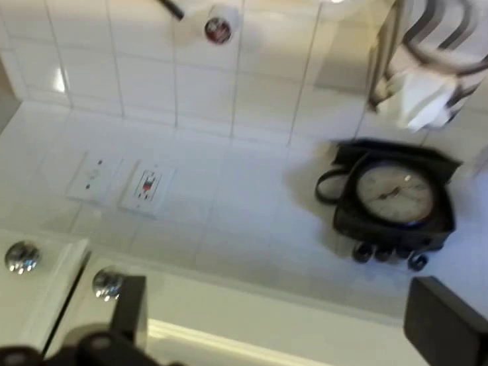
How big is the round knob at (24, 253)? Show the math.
True size ≈ 2.8 cm
Endpoints: (15, 272), (30, 242)
Size in pixels = √((30 − 15)² + (272 − 242)²) = 34 px
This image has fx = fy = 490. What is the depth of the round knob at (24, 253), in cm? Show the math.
Depth = focal length × true size ÷ size in pixels = 490 × 2.8 ÷ 34 = 40.4 cm
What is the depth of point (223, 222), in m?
0.847
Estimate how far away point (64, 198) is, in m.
0.883
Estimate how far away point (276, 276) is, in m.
0.783
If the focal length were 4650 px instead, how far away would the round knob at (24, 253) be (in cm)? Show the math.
Depth = focal length × true size ÷ size in pixels = 4650 × 2.8 ÷ 34 = 382.9 cm
